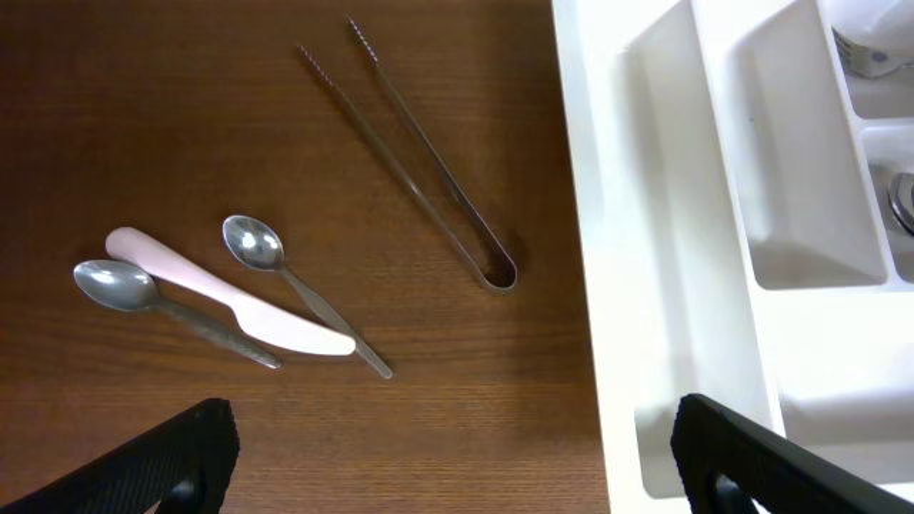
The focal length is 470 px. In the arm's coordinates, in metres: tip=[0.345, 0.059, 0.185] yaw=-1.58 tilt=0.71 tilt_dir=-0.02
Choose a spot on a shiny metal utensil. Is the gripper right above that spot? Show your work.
Shiny metal utensil: at (500, 280)
Spot straight below the gripper: (452, 392)
Gap right in the picture ≈ 0.030 m
Gap up in the picture ≈ 0.069 m
Picture right, in the arm's axes = (cos(yaw), sin(yaw)) = (cos(-1.58), sin(-1.58)) = (-0.009, -1.000)
Picture up, in the arm's axes = (-sin(yaw), cos(yaw)) = (1.000, -0.009)
Move = gap right * picture right + gap up * picture up = 0.030 * (-0.009, -1.000) + 0.069 * (1.000, -0.009) = (0.069, -0.031) m
New position = tip + move = (0.345, 0.059) + (0.069, -0.031) = (0.414, 0.028) m
Length of the move = sqrt(0.069^2 + (-0.031)^2) = 0.076 m
Lined up (within 0.02 m)? 0.076 >= 0.02, so no
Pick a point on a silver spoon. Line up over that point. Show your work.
Silver spoon: at (252, 240)
Spot straight below the gripper: (452, 392)
Gap right in the picture ≈ -0.124 m
Gap up in the picture ≈ 0.088 m
Picture right, in the arm's axes = (cos(yaw), sin(yaw)) = (cos(-1.58), sin(-1.58)) = (-0.009, -1.000)
Picture up, in the arm's axes = (-sin(yaw), cos(yaw)) = (1.000, -0.009)
Move = gap right * picture right + gap up * picture up = -0.124 * (-0.009, -1.000) + 0.088 * (1.000, -0.009) = (0.089, 0.123) m
New position = tip + move = (0.345, 0.059) + (0.089, 0.123) = (0.434, 0.182) m
Length of the move = sqrt(0.089^2 + 0.123^2) = 0.152 m
Lined up before moving (within 0.02 m)? 0.152 >= 0.02, so no
